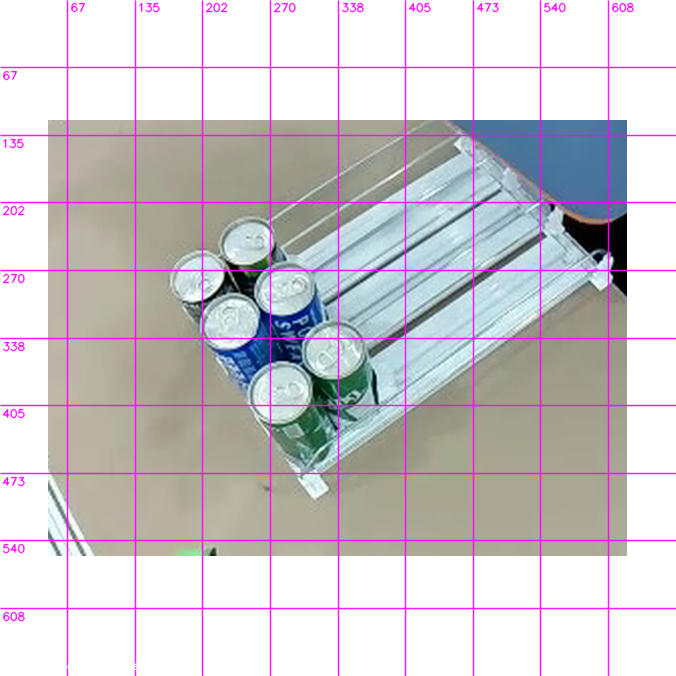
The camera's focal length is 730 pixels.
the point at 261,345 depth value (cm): 61
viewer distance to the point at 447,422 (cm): 68
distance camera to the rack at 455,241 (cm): 76
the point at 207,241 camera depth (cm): 81
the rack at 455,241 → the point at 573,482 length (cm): 28
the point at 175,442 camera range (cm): 71
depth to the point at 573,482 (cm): 64
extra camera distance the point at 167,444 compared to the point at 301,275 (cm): 11
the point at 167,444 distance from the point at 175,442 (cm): 1
